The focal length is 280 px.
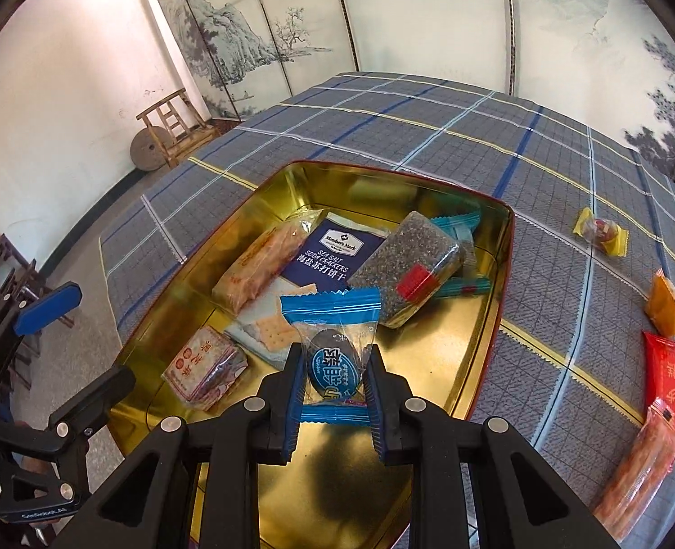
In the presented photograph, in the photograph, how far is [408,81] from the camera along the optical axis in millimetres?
466

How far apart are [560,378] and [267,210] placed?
238mm

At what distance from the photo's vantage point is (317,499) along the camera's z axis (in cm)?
11.0

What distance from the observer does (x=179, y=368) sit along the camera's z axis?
0.467 ft

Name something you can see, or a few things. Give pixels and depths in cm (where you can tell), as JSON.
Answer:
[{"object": "orange pouch", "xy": [667, 308]}, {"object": "open gold tin", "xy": [503, 254]}, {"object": "small sesame cake packet", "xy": [206, 371], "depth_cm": 14.0}, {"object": "soda cracker pack", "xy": [332, 254], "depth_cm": 18.4}, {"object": "teal wrapper", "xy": [456, 222], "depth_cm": 16.2}, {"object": "orange fried-snack bag", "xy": [260, 267], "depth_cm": 17.0}]

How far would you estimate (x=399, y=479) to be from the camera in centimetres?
11.0

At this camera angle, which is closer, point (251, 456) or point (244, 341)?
point (251, 456)

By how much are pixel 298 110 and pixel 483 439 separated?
0.523 m

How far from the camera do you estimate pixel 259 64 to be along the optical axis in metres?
1.015

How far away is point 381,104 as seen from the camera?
387mm

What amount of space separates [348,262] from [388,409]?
0.362 ft

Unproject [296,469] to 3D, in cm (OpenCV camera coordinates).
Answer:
(-2.2, 10.6, 12.2)

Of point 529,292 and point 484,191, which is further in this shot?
point 484,191

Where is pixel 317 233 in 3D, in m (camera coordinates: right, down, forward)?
(-0.014, -0.029, 0.197)

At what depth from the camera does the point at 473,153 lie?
0.861 feet

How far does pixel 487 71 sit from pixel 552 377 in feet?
2.335

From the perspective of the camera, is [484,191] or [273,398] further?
[484,191]

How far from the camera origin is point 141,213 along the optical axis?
1.095 feet
